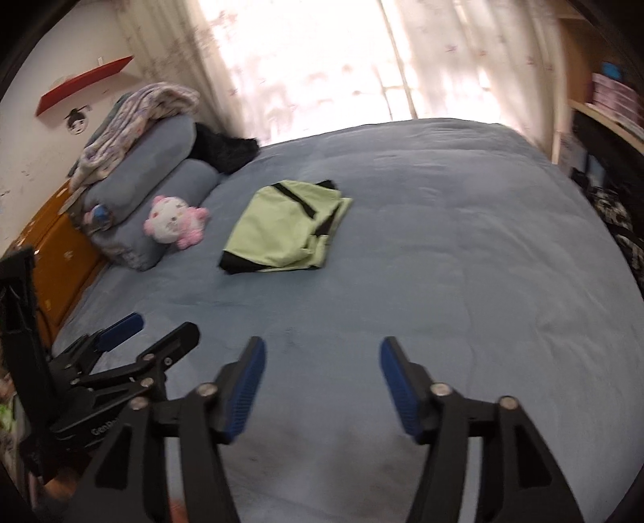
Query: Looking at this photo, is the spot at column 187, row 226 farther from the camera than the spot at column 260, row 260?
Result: yes
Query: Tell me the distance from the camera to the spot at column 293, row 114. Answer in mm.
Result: about 1133 millimeters
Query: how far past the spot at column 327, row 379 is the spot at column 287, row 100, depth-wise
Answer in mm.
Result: about 716 millimeters
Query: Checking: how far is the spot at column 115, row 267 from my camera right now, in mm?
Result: about 893 millimeters
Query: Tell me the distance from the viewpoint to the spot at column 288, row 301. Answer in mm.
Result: about 490 millimeters
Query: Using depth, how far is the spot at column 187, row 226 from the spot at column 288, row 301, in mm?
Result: about 516 millimeters
